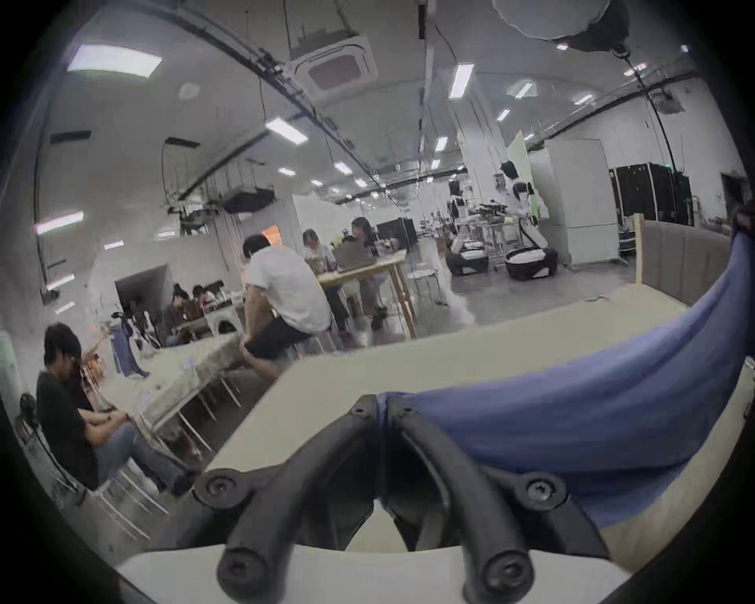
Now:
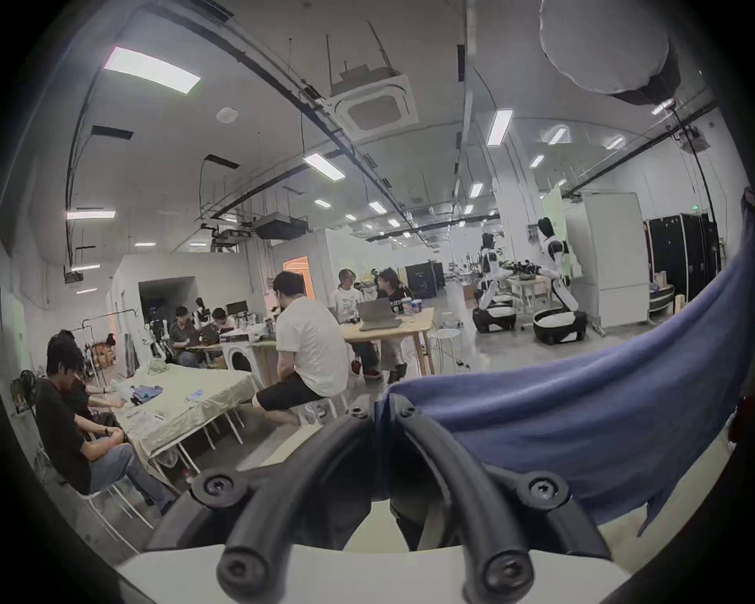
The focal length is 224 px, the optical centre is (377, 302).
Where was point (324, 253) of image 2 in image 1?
[293, 221]
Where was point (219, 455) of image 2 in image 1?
[220, 422]
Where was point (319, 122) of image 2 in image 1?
[279, 87]
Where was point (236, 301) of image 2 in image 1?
[213, 281]
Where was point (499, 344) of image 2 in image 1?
[474, 284]
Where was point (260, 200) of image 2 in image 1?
[224, 175]
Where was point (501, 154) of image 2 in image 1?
[464, 108]
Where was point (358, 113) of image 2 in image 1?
[318, 74]
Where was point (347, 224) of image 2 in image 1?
[313, 191]
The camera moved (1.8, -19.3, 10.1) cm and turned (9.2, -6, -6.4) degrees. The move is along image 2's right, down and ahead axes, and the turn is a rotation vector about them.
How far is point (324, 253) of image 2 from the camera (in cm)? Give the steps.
Same point in image 1: (293, 221)
Lens distortion: too large to triangulate
Depth by eye ≈ 682.5 cm
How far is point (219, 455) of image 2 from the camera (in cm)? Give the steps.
Same point in image 1: (220, 422)
Lens distortion: too large to triangulate
Depth by eye ≈ 124.4 cm
